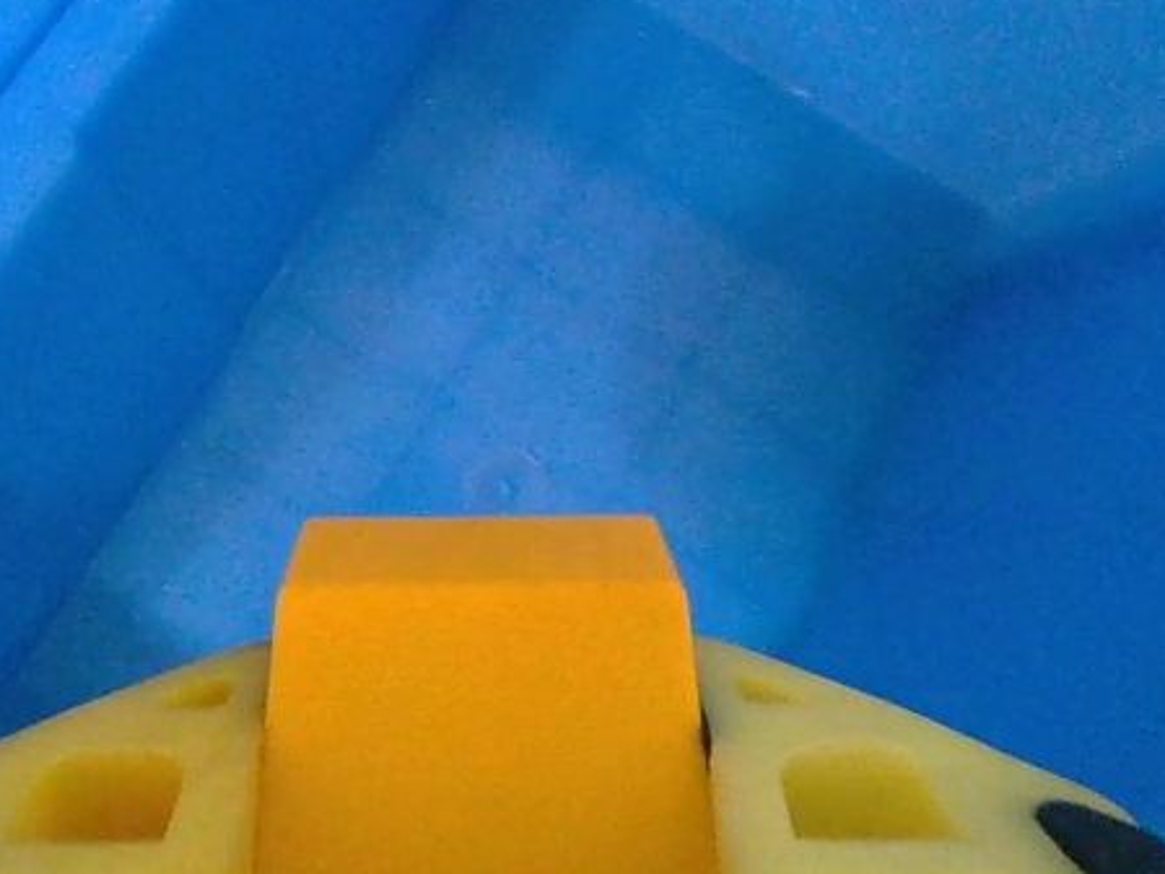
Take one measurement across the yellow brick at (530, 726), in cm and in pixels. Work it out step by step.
Real size ≈ 3.1 cm
Edges: (265, 726), (699, 726)
Size in the image = 699 - 265 = 434 px
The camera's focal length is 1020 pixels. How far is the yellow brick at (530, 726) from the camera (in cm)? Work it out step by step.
Distance from the camera = focal length · real size / size in the image = 1020 · 3.1 / 434 = 7.3 cm
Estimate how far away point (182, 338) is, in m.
0.180
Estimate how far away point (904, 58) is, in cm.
19.9
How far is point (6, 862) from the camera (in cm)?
5.8
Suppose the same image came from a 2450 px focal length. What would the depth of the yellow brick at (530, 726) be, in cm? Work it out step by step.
Distance from the camera = focal length · real size / size in the image = 2450 · 3.1 / 434 = 17.5 cm
